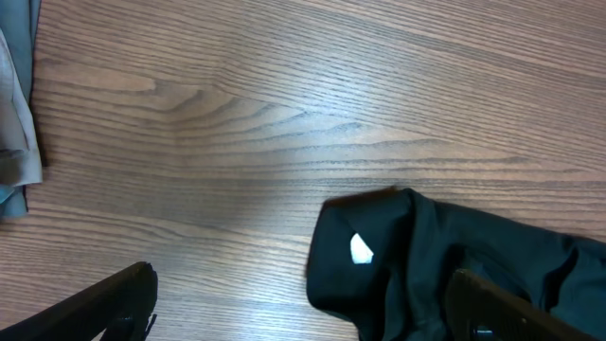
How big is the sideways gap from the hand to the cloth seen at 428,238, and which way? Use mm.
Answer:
Right: 125 millimeters
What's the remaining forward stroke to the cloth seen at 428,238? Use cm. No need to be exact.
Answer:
18 centimeters
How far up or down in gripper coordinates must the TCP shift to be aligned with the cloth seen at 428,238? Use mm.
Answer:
Down: 125 millimeters
